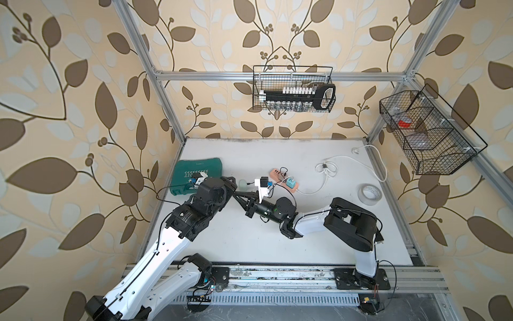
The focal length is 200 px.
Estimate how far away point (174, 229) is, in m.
0.473
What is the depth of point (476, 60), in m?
0.643
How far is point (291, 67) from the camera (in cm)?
91.8
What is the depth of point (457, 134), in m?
0.664
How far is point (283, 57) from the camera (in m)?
0.886
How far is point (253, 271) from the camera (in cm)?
77.5
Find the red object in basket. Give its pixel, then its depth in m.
(404, 122), 0.813 m
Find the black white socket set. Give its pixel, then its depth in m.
(320, 96), 0.848 m
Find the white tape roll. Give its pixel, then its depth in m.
(369, 194), 0.974 m
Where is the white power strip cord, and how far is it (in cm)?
(326, 169), 103.4 cm
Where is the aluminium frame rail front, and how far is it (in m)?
(249, 284), 0.741 m
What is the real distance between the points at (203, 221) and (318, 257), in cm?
54.8
